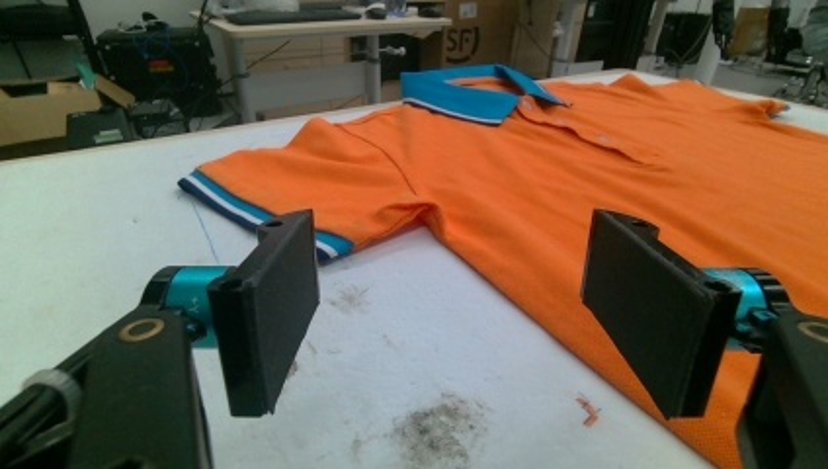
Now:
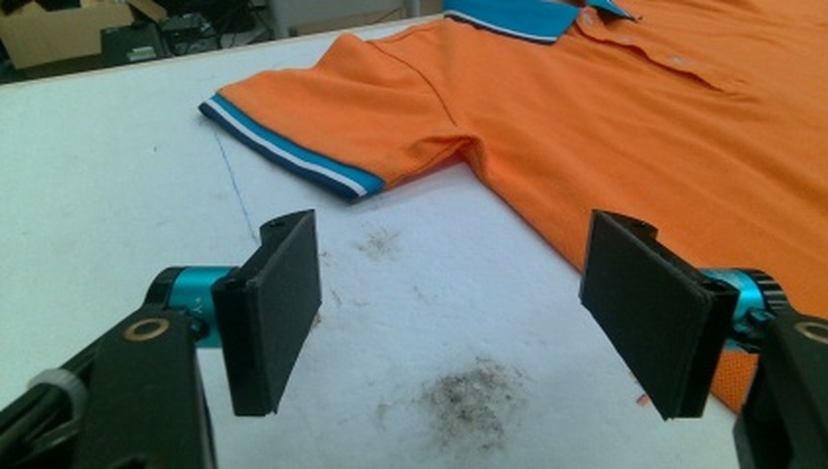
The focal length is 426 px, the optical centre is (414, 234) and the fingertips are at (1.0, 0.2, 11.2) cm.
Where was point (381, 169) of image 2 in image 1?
[351, 233]
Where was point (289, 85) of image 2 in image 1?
[264, 162]
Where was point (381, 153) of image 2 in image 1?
[350, 219]
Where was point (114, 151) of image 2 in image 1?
[93, 223]
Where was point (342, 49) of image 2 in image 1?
[312, 131]
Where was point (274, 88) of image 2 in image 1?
[250, 165]
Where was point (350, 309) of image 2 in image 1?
[325, 357]
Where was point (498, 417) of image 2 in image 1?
[463, 444]
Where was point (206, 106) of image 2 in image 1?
[185, 181]
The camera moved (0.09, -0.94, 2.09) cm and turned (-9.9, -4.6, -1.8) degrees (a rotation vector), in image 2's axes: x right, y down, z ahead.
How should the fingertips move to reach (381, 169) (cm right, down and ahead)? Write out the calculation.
Match in image 1: (351, 233)
Lens distortion: small, but the shift is too small to rely on once the turn is undone
Estimated depth ≈ 20.1 cm
Right of the camera = (x - centre x) × depth / focal length = (381 - 414) × 20.1 / 426 = -1.6 cm
Down from the camera = (y - centre y) × depth / focal length = (169 - 234) × 20.1 / 426 = -3.1 cm
From the fingertips = (right, down, depth) - fingertips = (-1.6, -3.1, 20.1) - (1.0, 0.2, 11.2) = (-2.6, -3.3, 8.9) cm
Between the fingers? no
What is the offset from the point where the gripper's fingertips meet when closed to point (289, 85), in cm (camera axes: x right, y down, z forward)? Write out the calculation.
Match in image 1: (264, 162)
Lens distortion: small
Without the rotation = (264, 162) rotated by (9.9, 4.6, 1.8) degrees = (299, 82)
Disparity in x = 299 - 289 = 10 px
Pixels from centre = 299 - 414 = -115 px
Depth = (focal length × move right - pixels from centre × move ahead) / disparity = (426 × 0.09 - (-115) × 2.09) / 10 = (38.34 - (-240.35)) / 10 = 278.69 / 10 = 27.9 cm
Right of the camera = (x - centre x) × depth / focal length = (289 - 414) × 27.9 / 426 = -8.2 cm
Down from the camera = (y - centre y) × depth / focal length = (85 - 234) × 27.9 / 426 = -9.8 cm
From the fingertips = (right, down, depth) - fingertips = (-8.2, -9.8, 27.9) - (1.0, 0.2, 11.2) = (-9.2, -10.0, 16.7) cm
Between the fingers? no
